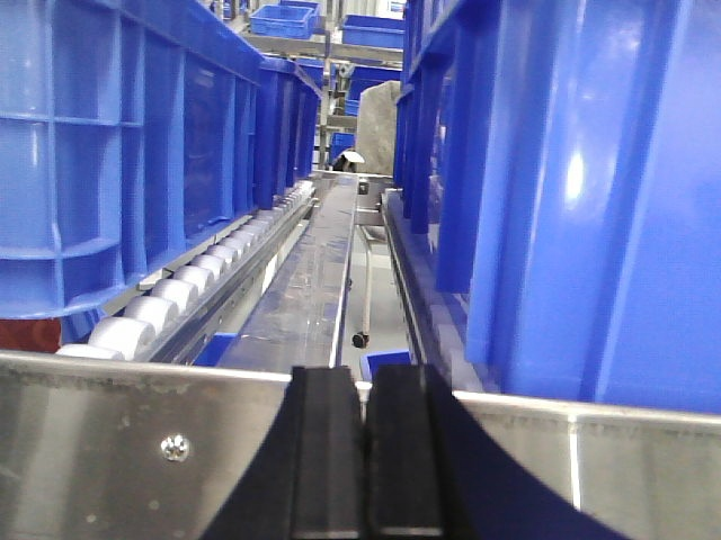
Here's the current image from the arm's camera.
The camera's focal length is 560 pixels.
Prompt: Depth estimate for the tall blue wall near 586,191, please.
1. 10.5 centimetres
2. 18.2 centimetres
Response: 2

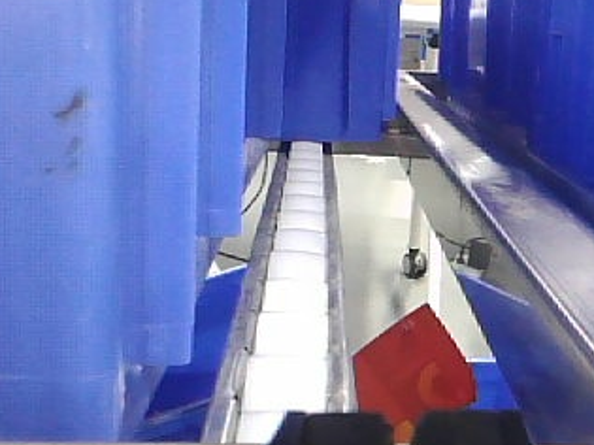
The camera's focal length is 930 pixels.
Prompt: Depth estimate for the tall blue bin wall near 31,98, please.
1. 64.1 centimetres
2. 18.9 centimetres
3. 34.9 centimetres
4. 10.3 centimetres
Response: 2

